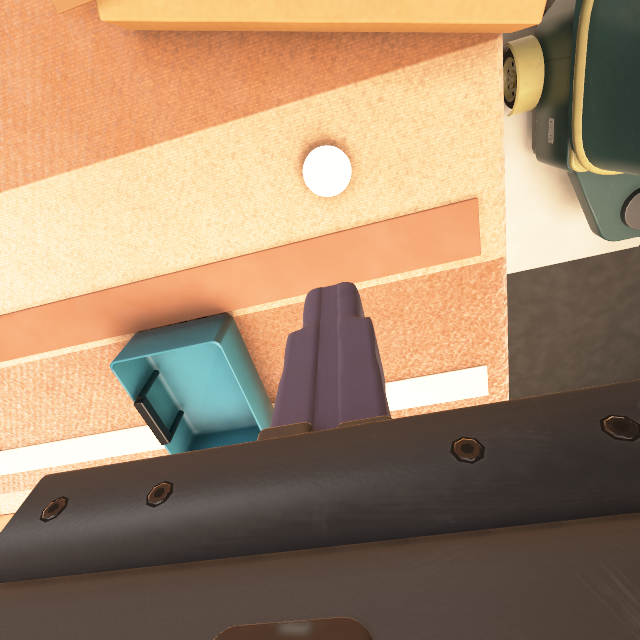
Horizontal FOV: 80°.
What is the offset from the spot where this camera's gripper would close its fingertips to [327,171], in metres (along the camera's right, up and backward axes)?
(0.000, 0.129, -0.193)

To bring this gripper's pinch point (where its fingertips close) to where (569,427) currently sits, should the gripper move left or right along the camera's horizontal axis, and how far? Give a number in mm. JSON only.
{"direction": "right", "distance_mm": 30}

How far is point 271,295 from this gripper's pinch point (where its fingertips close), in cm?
27.6

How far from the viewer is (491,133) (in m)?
0.334

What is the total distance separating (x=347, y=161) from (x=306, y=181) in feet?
0.134

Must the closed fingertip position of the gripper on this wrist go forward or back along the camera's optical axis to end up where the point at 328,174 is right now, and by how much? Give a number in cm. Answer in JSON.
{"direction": "forward", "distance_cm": 19.4}

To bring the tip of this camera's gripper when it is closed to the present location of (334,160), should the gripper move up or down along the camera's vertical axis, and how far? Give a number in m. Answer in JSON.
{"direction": "up", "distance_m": 0.137}

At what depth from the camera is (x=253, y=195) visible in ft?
1.209

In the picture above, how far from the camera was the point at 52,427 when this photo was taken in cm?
54.9

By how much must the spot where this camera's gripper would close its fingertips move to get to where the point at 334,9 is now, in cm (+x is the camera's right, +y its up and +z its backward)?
(0.3, 20.2, -10.2)

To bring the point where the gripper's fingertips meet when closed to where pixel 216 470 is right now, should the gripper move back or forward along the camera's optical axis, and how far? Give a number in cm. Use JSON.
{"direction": "back", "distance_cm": 8.7}

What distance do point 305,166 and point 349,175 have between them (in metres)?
0.041

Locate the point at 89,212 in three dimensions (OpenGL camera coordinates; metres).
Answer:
(-0.232, 0.108, -0.383)

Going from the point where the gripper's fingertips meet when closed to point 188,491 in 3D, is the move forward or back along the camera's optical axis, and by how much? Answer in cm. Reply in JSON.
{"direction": "back", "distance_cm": 8.9}

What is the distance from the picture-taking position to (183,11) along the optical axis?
0.845 ft

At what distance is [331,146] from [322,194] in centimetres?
4.2

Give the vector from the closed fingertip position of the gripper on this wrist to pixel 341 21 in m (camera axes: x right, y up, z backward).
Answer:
(0.008, 0.197, -0.105)

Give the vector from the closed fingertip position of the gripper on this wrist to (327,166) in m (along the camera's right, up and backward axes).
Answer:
(0.000, 0.133, -0.191)

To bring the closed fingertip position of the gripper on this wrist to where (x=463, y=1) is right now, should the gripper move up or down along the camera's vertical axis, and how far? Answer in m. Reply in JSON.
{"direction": "up", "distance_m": 0.203}

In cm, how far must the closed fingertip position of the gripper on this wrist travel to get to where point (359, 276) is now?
25.9
